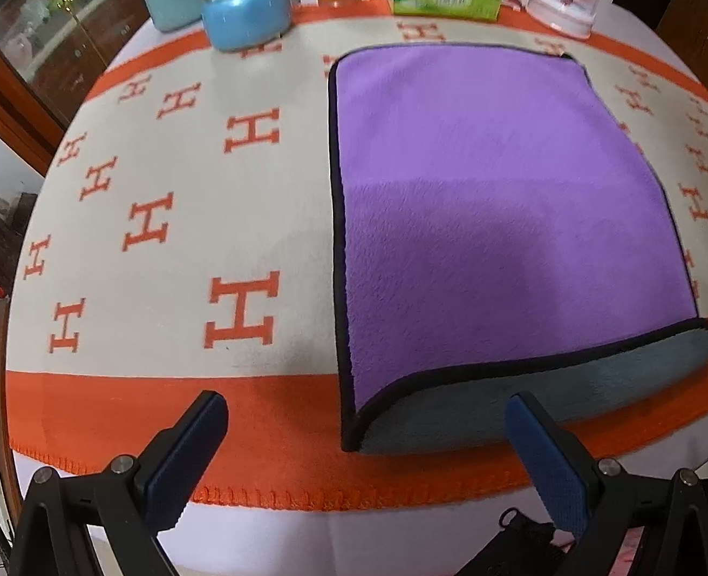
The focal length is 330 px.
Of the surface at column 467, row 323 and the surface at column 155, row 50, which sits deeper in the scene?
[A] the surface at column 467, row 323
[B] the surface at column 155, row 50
[B] the surface at column 155, row 50
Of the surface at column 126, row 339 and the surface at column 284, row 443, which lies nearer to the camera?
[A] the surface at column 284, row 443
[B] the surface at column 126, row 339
[A] the surface at column 284, row 443
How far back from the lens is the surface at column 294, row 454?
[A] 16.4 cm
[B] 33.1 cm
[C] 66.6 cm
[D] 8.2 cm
[A] 16.4 cm
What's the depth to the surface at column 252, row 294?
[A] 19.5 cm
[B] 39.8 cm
[A] 19.5 cm
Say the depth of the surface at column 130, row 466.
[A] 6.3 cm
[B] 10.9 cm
[A] 6.3 cm
